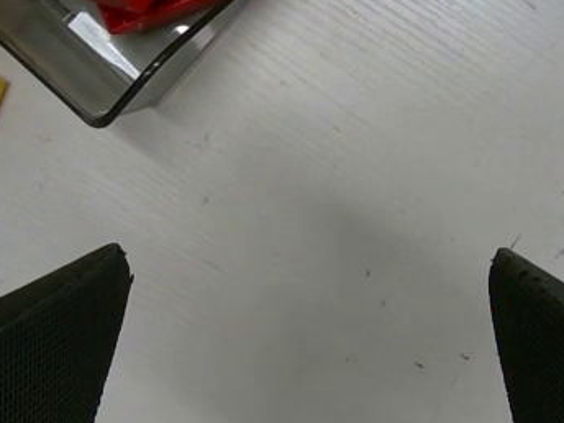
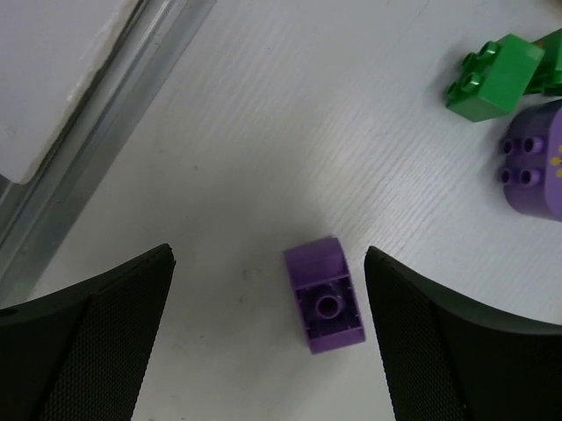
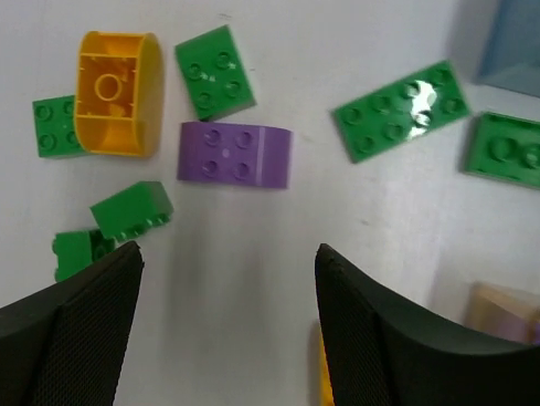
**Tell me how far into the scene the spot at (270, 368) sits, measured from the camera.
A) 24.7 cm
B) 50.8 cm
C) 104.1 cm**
A

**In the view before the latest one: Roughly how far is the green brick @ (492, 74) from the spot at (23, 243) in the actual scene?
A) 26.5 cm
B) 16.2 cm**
A

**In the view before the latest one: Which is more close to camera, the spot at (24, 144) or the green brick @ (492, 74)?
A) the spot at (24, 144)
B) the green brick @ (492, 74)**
B

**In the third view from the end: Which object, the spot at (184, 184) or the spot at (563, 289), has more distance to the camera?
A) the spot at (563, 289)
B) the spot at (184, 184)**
B

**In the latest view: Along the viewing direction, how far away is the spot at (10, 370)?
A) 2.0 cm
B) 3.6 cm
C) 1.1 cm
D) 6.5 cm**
D

